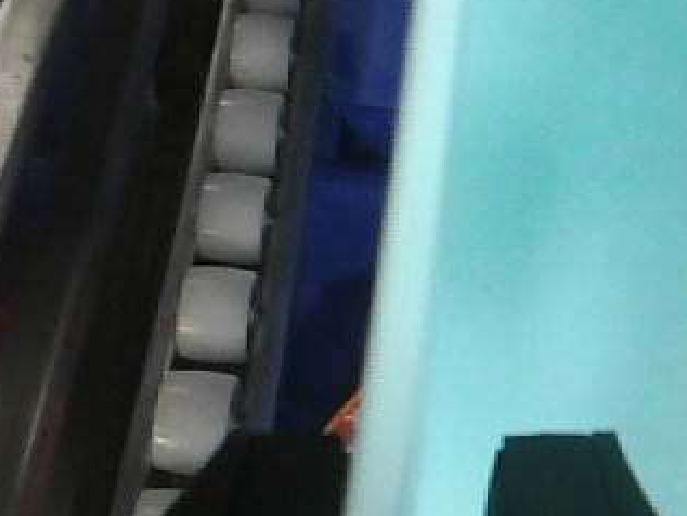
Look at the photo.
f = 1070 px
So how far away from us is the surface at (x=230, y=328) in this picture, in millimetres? 341 millimetres from the camera.
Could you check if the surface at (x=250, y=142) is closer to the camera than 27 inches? Yes
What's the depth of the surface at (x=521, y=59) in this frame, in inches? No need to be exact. It's about 9 inches away.
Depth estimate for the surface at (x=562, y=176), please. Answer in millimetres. Approximately 214 millimetres.
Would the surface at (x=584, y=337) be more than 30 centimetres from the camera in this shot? No
